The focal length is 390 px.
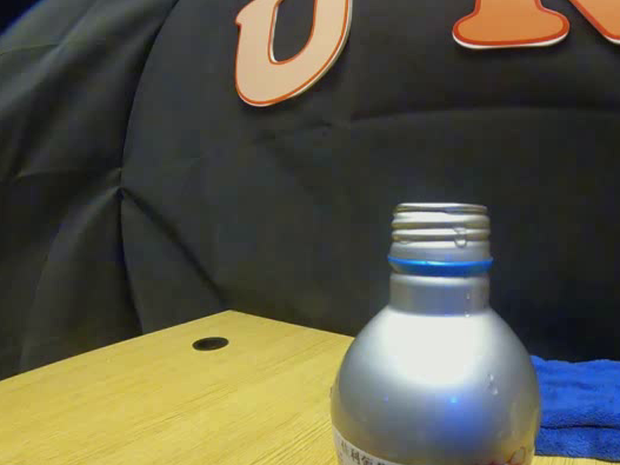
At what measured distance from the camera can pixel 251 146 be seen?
1.699ft

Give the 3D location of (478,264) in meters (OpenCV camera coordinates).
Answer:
(0.036, 0.007, 0.074)

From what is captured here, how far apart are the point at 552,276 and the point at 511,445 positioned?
0.270m

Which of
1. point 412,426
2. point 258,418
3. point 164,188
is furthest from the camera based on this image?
point 164,188

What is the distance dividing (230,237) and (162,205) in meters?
0.182

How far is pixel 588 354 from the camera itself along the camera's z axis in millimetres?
255

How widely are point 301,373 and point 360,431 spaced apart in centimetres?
31.0

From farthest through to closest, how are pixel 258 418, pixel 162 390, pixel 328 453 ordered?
pixel 162 390, pixel 258 418, pixel 328 453

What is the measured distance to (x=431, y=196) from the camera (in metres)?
0.347

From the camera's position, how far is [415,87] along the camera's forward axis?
0.339 metres

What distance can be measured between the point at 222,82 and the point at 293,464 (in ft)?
1.866

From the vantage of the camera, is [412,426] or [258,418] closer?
[412,426]

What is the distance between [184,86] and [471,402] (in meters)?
0.682

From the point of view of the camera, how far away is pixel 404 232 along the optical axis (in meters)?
0.081

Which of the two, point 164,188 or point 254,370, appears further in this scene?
point 164,188

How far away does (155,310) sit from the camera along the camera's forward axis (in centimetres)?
70.7

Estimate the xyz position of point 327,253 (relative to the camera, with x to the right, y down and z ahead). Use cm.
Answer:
(2.1, 2.9, 45.5)

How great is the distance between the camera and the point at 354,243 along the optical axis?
16.67 inches

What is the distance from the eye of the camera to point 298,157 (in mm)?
465

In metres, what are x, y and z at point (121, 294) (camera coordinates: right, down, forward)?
(-0.417, 0.118, 0.737)

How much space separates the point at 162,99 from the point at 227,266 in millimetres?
380

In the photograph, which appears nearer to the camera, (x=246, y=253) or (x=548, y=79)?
(x=548, y=79)

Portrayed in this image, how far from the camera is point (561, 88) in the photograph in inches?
9.49
